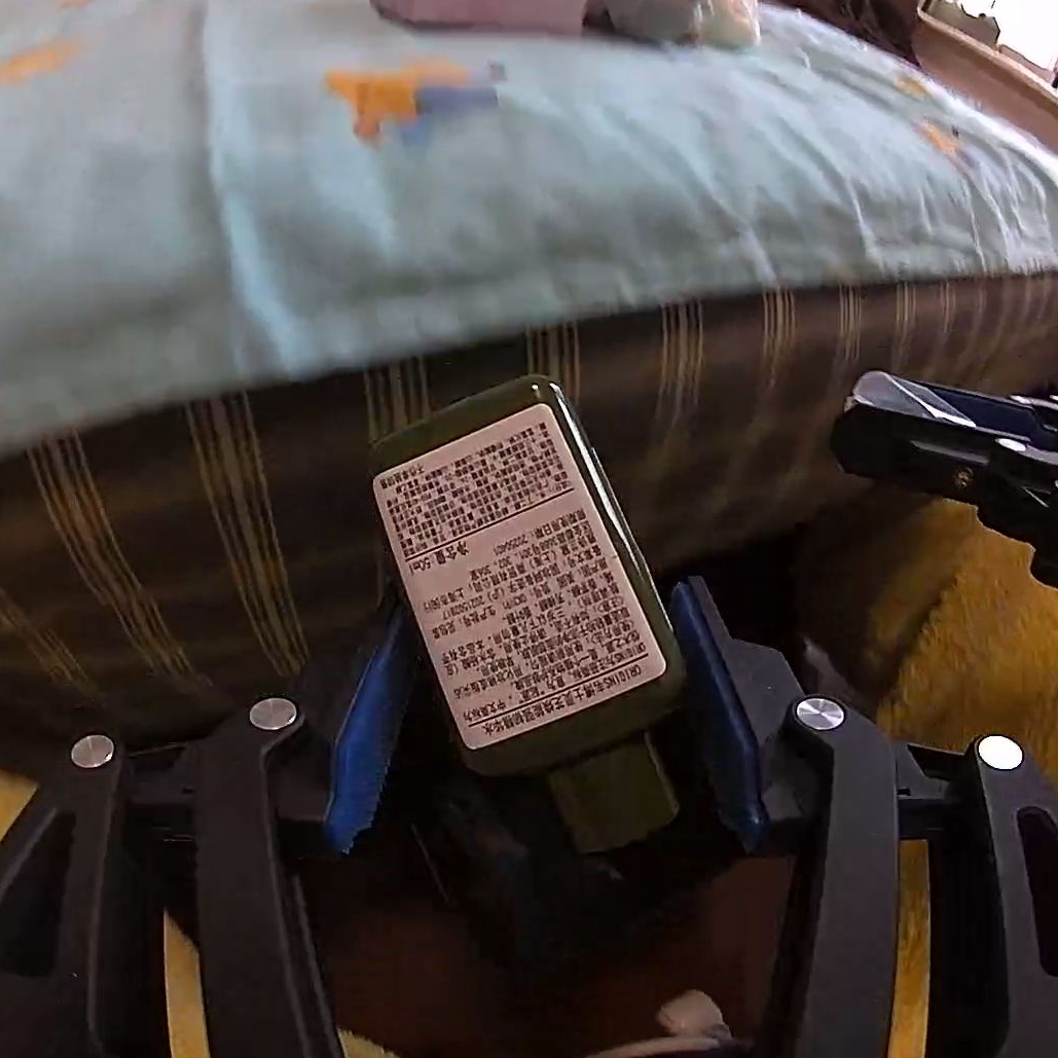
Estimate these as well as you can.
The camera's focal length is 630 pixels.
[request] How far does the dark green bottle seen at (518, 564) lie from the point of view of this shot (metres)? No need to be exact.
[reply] 0.10 m
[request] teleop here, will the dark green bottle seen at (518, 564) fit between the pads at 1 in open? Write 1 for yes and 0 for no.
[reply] 0
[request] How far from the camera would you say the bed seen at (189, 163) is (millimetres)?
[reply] 114 mm
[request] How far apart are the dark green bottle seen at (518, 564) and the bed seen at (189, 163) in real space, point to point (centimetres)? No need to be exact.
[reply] 11 cm
